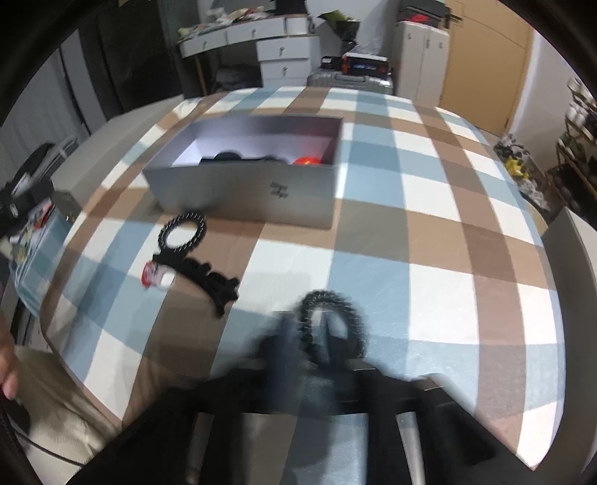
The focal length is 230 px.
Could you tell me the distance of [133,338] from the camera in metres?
0.144

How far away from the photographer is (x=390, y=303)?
157 mm

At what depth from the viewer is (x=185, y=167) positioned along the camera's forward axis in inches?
6.30

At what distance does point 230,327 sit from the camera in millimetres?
152

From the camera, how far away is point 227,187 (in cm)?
17.4

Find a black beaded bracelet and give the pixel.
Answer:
[331,321]

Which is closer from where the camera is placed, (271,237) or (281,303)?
(281,303)

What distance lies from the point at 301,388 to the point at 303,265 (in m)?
0.091

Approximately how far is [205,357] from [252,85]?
186.0 centimetres

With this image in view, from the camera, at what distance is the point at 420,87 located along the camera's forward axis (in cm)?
96.2

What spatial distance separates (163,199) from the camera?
0.199 m

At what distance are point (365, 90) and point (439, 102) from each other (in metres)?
0.984

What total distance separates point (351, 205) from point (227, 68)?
6.298 ft

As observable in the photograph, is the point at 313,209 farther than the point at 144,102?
No

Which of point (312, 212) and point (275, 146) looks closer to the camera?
point (312, 212)

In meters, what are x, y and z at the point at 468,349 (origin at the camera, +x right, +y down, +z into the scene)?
(0.122, 0.068, 0.131)

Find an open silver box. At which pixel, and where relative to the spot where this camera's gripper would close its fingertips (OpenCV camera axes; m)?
(243, 190), offset (-0.051, -0.091, 0.044)

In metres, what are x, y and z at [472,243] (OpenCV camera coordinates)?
(0.164, -0.015, 0.182)

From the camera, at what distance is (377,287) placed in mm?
164
